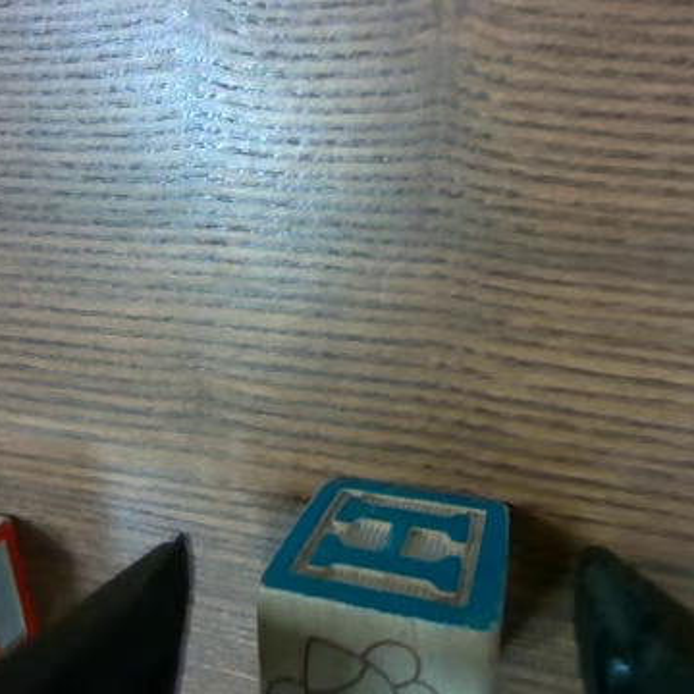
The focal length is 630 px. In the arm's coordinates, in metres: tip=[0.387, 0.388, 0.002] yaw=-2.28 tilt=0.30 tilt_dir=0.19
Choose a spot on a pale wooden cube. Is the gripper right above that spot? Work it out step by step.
Pale wooden cube: pixel (382, 585)
Where the gripper would land: (382, 574)
Error right in the image: about 0.003 m
Error up in the image: about 0.008 m
Image right, in the arm's axes = (cos(yaw), sin(yaw)) = (cos(-2.28), sin(-2.28)) = (-0.651, -0.759)
Image up, in the arm's axes = (-sin(yaw), cos(yaw)) = (0.759, -0.651)
Move = error right * image right + error up * image up = 0.003 * (-0.651, -0.759) + 0.008 * (0.759, -0.651) = (0.004, -0.007) m
Target = tip + move = (0.387, 0.388) + (0.004, -0.007) = (0.391, 0.381) m
Distance to move = sqrt(0.004^2 + (-0.007)^2) = 0.008 m
Lined up (within 0.02 m)? 0.008 < 0.02, so yes
